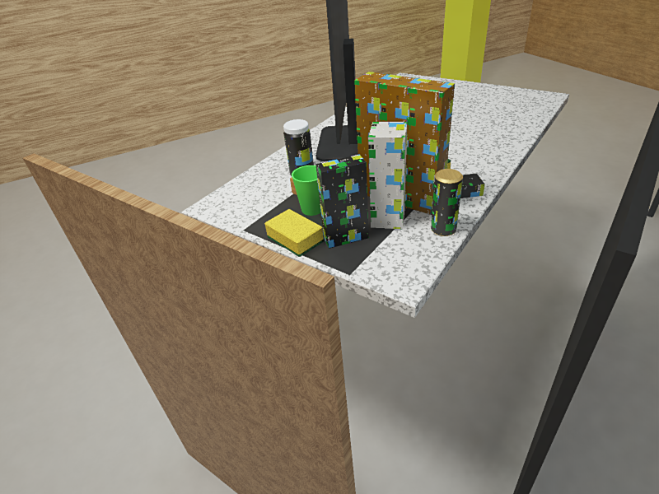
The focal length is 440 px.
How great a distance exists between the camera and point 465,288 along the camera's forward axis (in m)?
1.90

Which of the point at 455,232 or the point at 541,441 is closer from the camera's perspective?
the point at 541,441

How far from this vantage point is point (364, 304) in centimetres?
187.1

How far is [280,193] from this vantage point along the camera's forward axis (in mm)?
1116

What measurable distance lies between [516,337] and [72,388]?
1.67 m

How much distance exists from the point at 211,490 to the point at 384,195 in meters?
1.04

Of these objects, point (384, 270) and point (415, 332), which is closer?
point (384, 270)

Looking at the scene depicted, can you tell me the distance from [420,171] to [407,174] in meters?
0.03

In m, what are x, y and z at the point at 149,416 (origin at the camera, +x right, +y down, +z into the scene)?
(-0.622, 0.585, 1.536)

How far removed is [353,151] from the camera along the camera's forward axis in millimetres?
1239

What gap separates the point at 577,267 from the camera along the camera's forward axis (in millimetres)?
1943

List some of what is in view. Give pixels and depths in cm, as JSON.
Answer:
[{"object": "box", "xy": [422, 127], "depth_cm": 88.0}, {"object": "sponge", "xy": [294, 232], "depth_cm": 91.1}, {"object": "monitor", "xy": [340, 84], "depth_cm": 104.8}, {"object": "cup", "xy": [307, 189], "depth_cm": 97.2}]

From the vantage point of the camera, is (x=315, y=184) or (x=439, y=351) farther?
(x=439, y=351)

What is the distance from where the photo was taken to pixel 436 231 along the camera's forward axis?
3.029 ft

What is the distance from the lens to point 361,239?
3.067 ft

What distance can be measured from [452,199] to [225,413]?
0.63 metres

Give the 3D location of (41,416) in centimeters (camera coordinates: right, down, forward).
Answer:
(-101.7, 59.8, 157.1)

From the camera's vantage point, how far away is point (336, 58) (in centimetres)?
95.3
